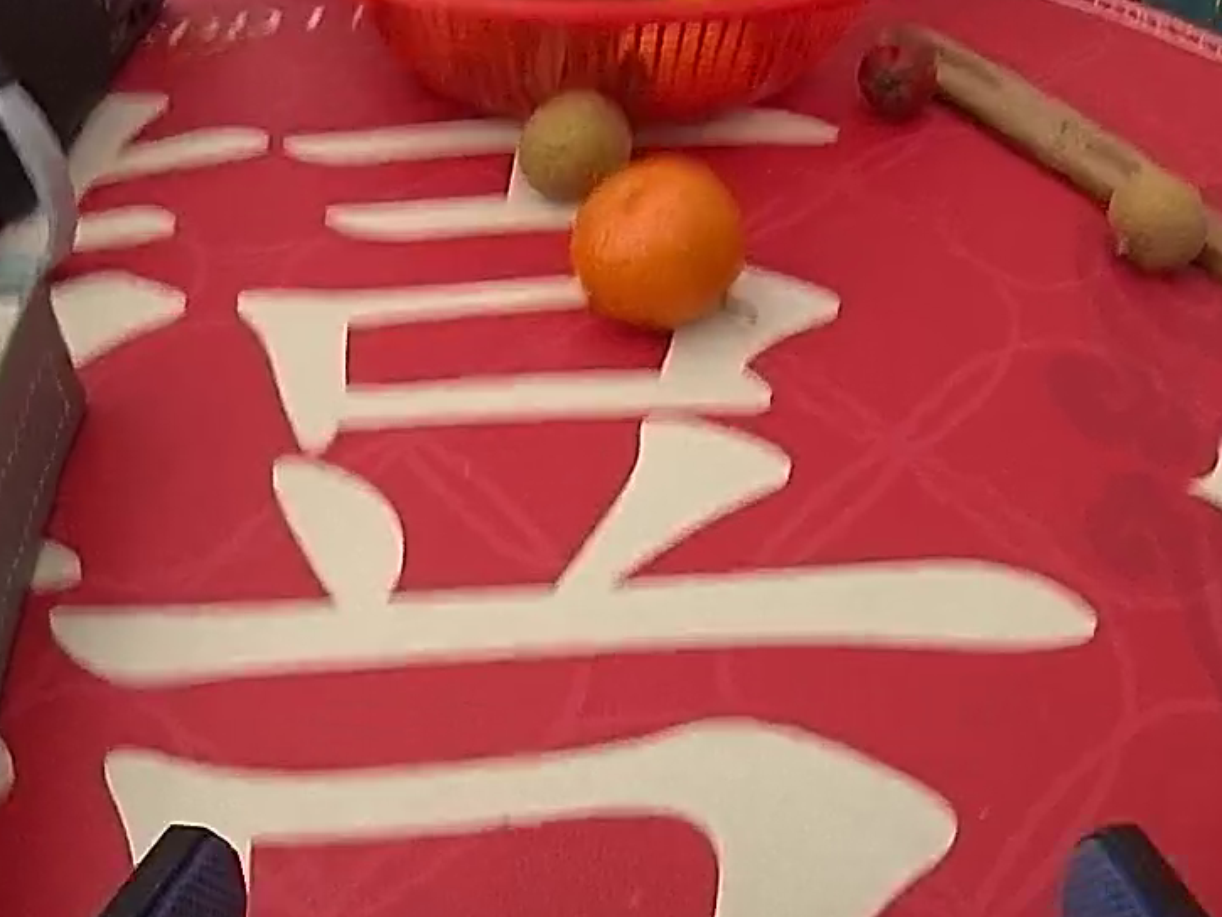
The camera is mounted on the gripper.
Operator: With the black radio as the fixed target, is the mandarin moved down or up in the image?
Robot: Up.
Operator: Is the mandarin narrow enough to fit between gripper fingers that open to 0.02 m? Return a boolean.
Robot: False
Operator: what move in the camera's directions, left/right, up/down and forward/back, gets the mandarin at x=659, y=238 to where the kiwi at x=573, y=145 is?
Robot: Left 0.020 m, up 0.034 m, forward 0.034 m.
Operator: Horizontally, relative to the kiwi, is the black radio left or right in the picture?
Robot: Left.
